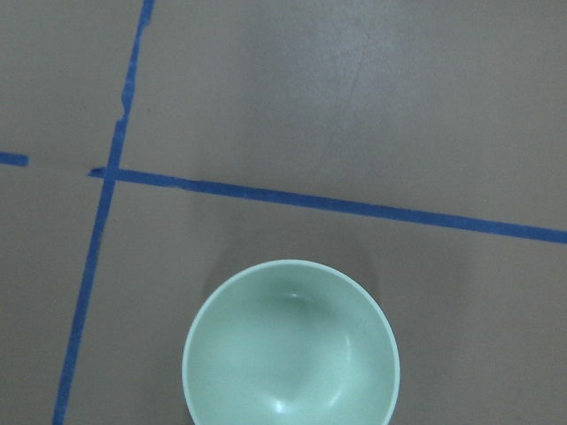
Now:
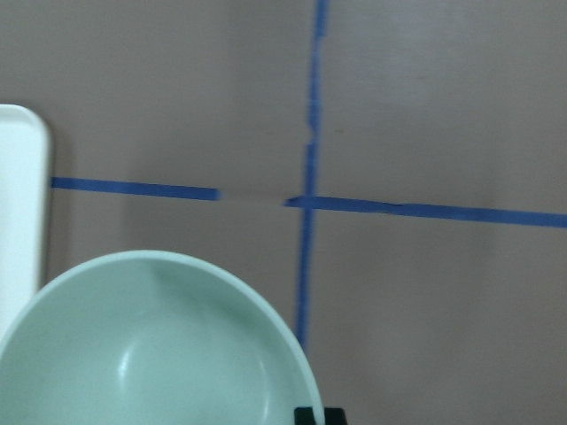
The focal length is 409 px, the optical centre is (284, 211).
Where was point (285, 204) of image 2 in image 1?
[88, 173]
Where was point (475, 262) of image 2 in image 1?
[254, 241]
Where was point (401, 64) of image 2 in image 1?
[212, 57]
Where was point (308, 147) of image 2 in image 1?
[118, 123]
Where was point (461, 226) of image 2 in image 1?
[246, 207]
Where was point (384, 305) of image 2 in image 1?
[168, 276]
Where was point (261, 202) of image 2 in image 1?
[67, 169]
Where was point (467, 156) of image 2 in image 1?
[259, 145]
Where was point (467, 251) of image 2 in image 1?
[249, 230]
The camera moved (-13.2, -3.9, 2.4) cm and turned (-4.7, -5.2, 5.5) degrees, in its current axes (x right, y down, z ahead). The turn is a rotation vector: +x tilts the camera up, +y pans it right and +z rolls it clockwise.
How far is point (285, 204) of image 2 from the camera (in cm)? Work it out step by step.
Match in image 1: (88, 173)
Lens distortion: small
Corrected for the turn = (88, 173) rotated by (4.7, 5.2, -5.5) degrees = (126, 158)
Disparity in x = 126 - 285 = -159 px
Pixels from centre = 126 - 284 = -158 px
Depth = (focal length · move right - pixels from centre · move ahead) / disparity = (409 · (-13.2) - (-158) · 2.4) / (-159) = (-5398.8 - (-379.2)) / (-159) = -5019.6 / (-159) = 31.6 cm
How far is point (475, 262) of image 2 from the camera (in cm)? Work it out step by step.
Match in image 1: (254, 241)
Lens distortion: small
Corrected for the turn = (254, 241) rotated by (4.7, 5.2, -5.5) degrees = (293, 208)
Disparity in x = 293 - 475 = -182 px
Pixels from centre = 293 - 284 = 9 px
Depth = (focal length · move right - pixels from centre · move ahead) / disparity = (409 · (-13.2) - 9 · 2.4) / (-182) = (-5398.8 - 21.6) / (-182) = -5420.4 / (-182) = 29.8 cm
